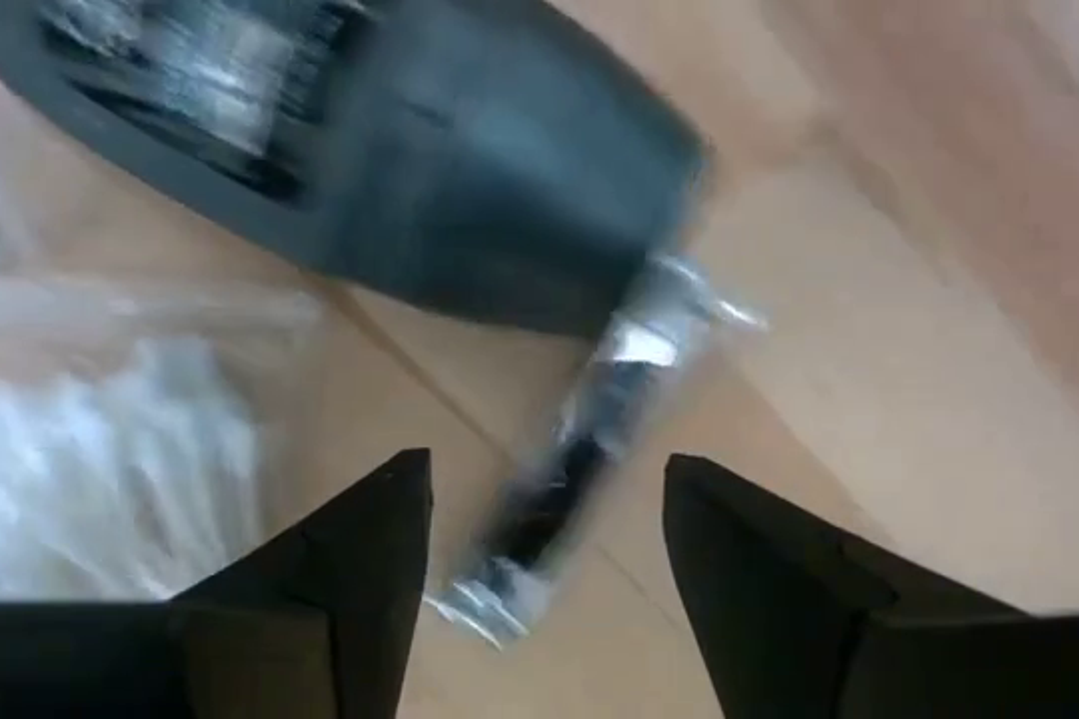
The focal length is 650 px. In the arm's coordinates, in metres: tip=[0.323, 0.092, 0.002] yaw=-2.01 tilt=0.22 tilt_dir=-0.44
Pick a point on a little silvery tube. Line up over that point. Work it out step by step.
Little silvery tube: at (580, 464)
Spot straight below the gripper: (544, 446)
Gap right in the picture ≈ 0.007 m
Gap up in the picture ≈ -0.003 m
Picture right, in the arm's axes = (cos(yaw), sin(yaw)) = (cos(-2.01), sin(-2.01)) = (-0.425, -0.905)
Picture up, in the arm's axes = (-sin(yaw), cos(yaw)) = (0.905, -0.425)
Move = gap right × picture right + gap up × picture up = 0.007 × (-0.425, -0.905) + (-0.003) × (0.905, -0.425) = (-0.006, -0.005) m
New position = tip + move = (0.323, 0.092) + (-0.006, -0.005) = (0.317, 0.087) m
Length of the move = √((-0.006)² + (-0.005)²) = 0.008 m
Lined up before the move (within 0.02 m)? 0.008 < 0.02, so yes
